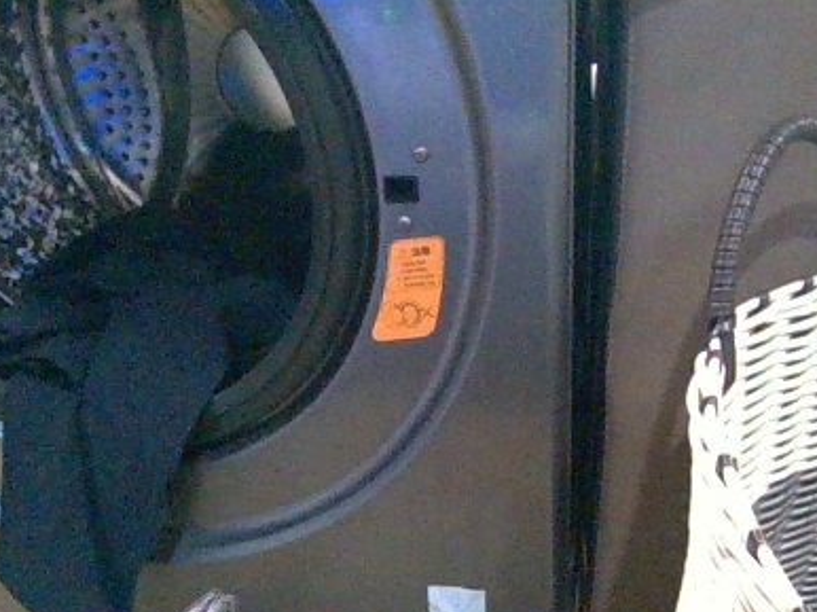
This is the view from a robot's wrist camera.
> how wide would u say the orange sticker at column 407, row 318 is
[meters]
about 0.028 m
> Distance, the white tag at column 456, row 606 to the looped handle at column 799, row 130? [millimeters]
about 343 mm
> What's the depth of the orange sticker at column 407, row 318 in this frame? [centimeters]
about 43.7 cm
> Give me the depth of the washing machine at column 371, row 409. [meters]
about 0.473 m
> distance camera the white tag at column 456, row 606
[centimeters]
about 53.9 cm
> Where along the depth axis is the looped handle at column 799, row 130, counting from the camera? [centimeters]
about 34.6 cm
